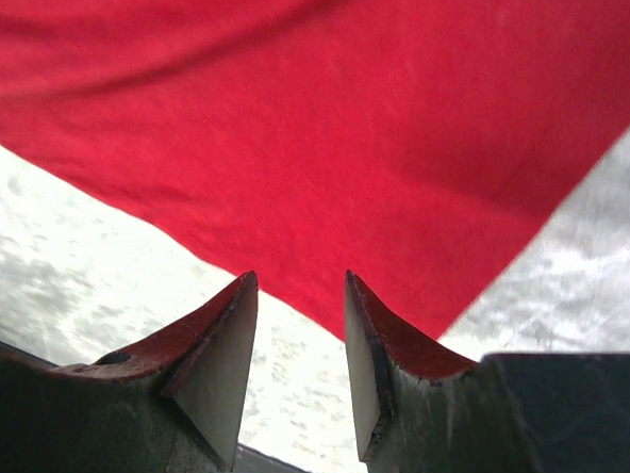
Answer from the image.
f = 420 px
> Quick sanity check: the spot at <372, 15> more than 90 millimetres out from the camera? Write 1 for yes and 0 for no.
1
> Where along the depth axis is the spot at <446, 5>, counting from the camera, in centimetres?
16.4 centimetres
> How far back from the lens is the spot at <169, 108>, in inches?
8.9 inches
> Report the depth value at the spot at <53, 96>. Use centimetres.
24.6 centimetres
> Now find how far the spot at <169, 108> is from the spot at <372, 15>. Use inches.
4.6 inches
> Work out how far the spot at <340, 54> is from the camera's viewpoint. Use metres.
0.185 metres
